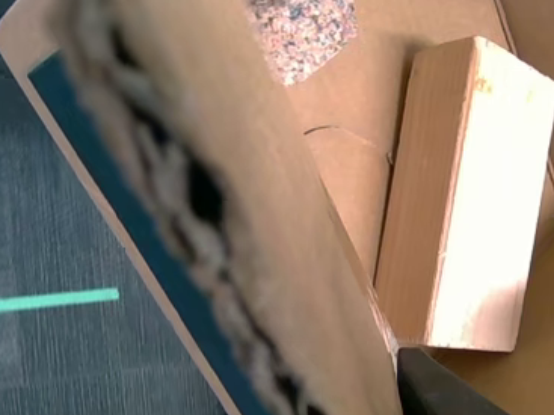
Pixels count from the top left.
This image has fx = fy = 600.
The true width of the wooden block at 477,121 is 6.6 cm.
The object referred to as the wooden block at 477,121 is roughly 11.9 cm long.
